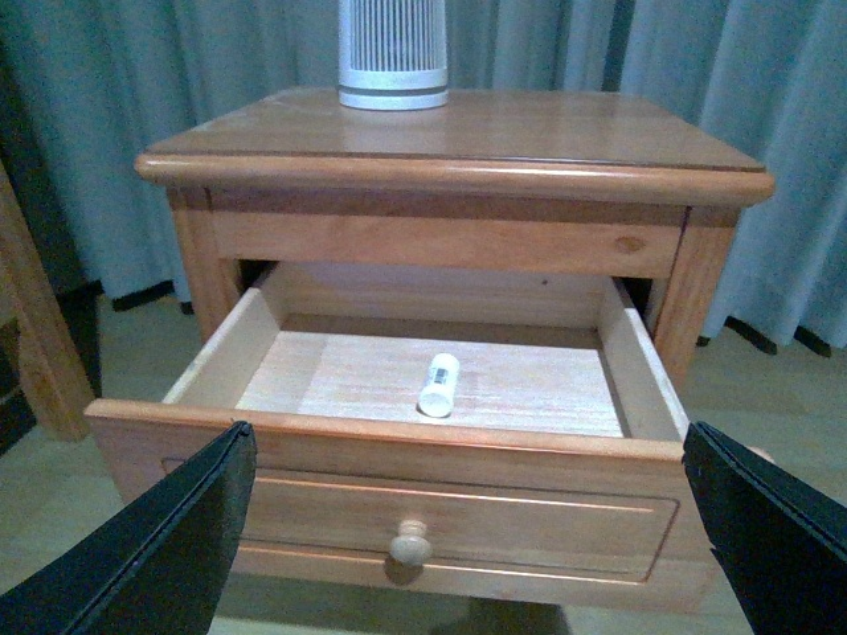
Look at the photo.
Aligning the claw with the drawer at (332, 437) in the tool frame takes 6 cm left and 13 cm down.
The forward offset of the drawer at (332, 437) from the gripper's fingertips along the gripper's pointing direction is 14 cm.
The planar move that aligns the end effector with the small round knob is 2 cm left and 20 cm down.
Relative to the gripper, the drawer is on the left.
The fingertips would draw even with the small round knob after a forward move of 13 cm.
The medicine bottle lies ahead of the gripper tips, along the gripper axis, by 31 cm.
